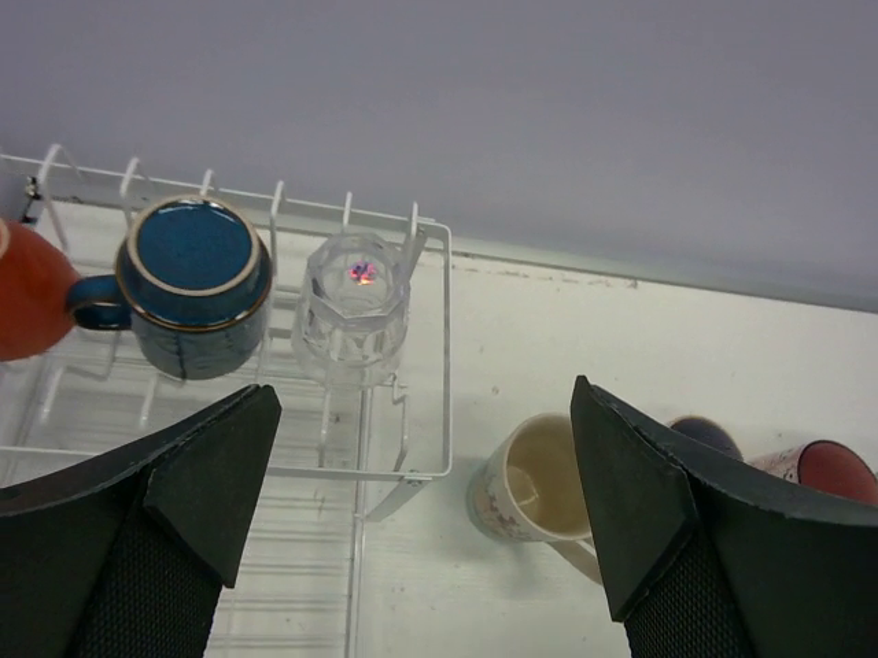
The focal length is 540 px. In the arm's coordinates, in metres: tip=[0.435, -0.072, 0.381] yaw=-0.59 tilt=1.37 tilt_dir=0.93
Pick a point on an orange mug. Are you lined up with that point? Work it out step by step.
Orange mug: pixel (37, 277)
Where the gripper would land if lowered vertically: (340, 567)
Gap right in the picture ≈ -0.159 m
Gap up in the picture ≈ 0.088 m
Picture right, in the arm's axes = (cos(yaw), sin(yaw)) = (cos(-0.59), sin(-0.59)) = (0.831, -0.556)
Picture up, in the arm's axes = (-sin(yaw), cos(yaw)) = (0.556, 0.831)
Move = gap right * picture right + gap up * picture up = -0.159 * (0.831, -0.556) + 0.088 * (0.556, 0.831) = (-0.083, 0.162) m
New position = tip + move = (0.435, -0.072) + (-0.083, 0.162) = (0.352, 0.090) m
Length of the move = sqrt((-0.083)^2 + 0.162^2) = 0.182 m
Lined up (within 0.02 m)? 0.182 >= 0.02, so no
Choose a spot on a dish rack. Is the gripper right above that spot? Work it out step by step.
Dish rack: pixel (351, 455)
Where the gripper would land if lowered vertically: (340, 567)
Gap right in the picture ≈ 0.002 m
Gap up in the picture ≈ 0.095 m
Picture right, in the arm's axes = (cos(yaw), sin(yaw)) = (cos(-0.59), sin(-0.59)) = (0.831, -0.556)
Picture up, in the arm's axes = (-sin(yaw), cos(yaw)) = (0.556, 0.831)
Move = gap right * picture right + gap up * picture up = 0.002 * (0.831, -0.556) + 0.095 * (0.556, 0.831) = (0.054, 0.078) m
New position = tip + move = (0.435, -0.072) + (0.054, 0.078) = (0.489, 0.006) m
Length of the move = sqrt(0.054^2 + 0.078^2) = 0.095 m
Lined up (within 0.02 m)? 0.095 >= 0.02, so no
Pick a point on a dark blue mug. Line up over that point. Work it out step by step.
Dark blue mug: pixel (190, 284)
Where the gripper would land if lowered vertically: (340, 567)
Gap right in the picture ≈ -0.084 m
Gap up in the picture ≈ 0.070 m
Picture right, in the arm's axes = (cos(yaw), sin(yaw)) = (cos(-0.59), sin(-0.59)) = (0.831, -0.556)
Picture up, in the arm's axes = (-sin(yaw), cos(yaw)) = (0.556, 0.831)
Move = gap right * picture right + gap up * picture up = -0.084 * (0.831, -0.556) + 0.070 * (0.556, 0.831) = (-0.031, 0.105) m
New position = tip + move = (0.435, -0.072) + (-0.031, 0.105) = (0.404, 0.033) m
Length of the move = sqrt((-0.031)^2 + 0.105^2) = 0.109 m
Lined up to begin with (within 0.02 m)? 0.109 >= 0.02, so no
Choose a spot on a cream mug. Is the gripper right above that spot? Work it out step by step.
Cream mug: pixel (541, 479)
Where the gripper would land if lowered vertically: (340, 567)
Gap right in the picture ≈ 0.159 m
Gap up in the picture ≈ 0.065 m
Picture right, in the arm's axes = (cos(yaw), sin(yaw)) = (cos(-0.59), sin(-0.59)) = (0.831, -0.556)
Picture up, in the arm's axes = (-sin(yaw), cos(yaw)) = (0.556, 0.831)
Move = gap right * picture right + gap up * picture up = 0.159 * (0.831, -0.556) + 0.065 * (0.556, 0.831) = (0.168, -0.034) m
New position = tip + move = (0.435, -0.072) + (0.168, -0.034) = (0.603, -0.106) m
Length of the move = sqrt(0.168^2 + (-0.034)^2) = 0.171 m
Lined up (within 0.02 m)? 0.171 >= 0.02, so no
